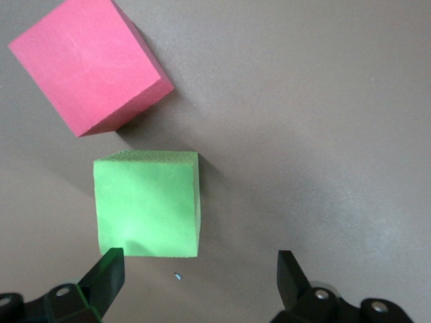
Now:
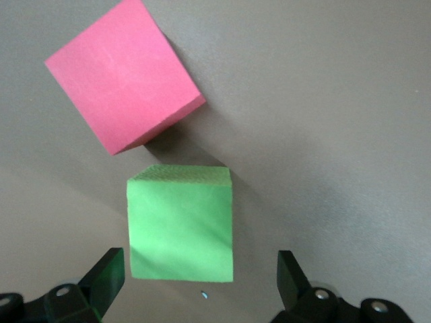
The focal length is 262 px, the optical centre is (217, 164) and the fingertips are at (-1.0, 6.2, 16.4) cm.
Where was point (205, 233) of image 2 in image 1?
[169, 210]
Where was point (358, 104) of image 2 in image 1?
[319, 91]
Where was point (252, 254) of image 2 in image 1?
[222, 235]
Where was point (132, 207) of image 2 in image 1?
[99, 186]
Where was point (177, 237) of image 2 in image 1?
[143, 215]
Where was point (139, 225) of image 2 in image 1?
[105, 203]
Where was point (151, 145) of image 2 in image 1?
[122, 131]
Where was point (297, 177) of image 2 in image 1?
[263, 161]
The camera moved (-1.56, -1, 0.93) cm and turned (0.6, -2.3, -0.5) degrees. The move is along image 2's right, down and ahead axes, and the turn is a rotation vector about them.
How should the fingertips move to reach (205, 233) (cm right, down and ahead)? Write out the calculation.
Match in image 1: (169, 210)
Lens distortion: small
With the camera's turn undone = (169, 210) rotated by (-0.6, 2.3, 0.5) degrees = (179, 212)
Shift in x = 179 - 205 = -26 px
Pixels from centre = 179 - 217 = -38 px
Depth = (focal length × move right - pixels from centre × move ahead) / shift = (262 × (-1.56) - (-38) × 0.93) / (-26) = (-408.72 - (-35.34)) / (-26) = -373.38 / (-26) = 14.4 cm
Right of the camera = (x - centre x) × depth / focal length = (205 - 217) × 14.4 / 262 = -0.7 cm
Down from the camera = (y - centre y) × depth / focal length = (233 - 164) × 14.4 / 262 = 3.8 cm
Offset = (right, down, depth) - fingertips = (-0.7, 3.8, 14.4) - (-1.0, 6.2, 16.4) = (0.3, -2.4, -2.0) cm
Would the fingertips close on that exact spot? no
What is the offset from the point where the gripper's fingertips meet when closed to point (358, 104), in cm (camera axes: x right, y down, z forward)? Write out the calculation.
Match in image 1: (319, 91)
Lens distortion: small
With the camera's turn undone = (319, 91) rotated by (-0.6, 2.3, 0.5) degrees = (332, 94)
Shift in x = 332 - 358 = -26 px
Pixels from centre = 332 - 217 = 115 px
Depth = (focal length × move right - pixels from centre × move ahead) / shift = (262 × (-1.56) - 115 × 0.93) / (-26) = (-408.72 - 106.95) / (-26) = -515.67 / (-26) = 19.8 cm
Right of the camera ≈ 10.8 cm
Down from the camera ≈ -4.6 cm
Offset = (right, down, depth) - fingertips = (10.8, -4.6, 19.8) - (-1.0, 6.2, 16.4) = (11.8, -10.8, 3.4) cm
Would the fingertips close on that exact spot? no
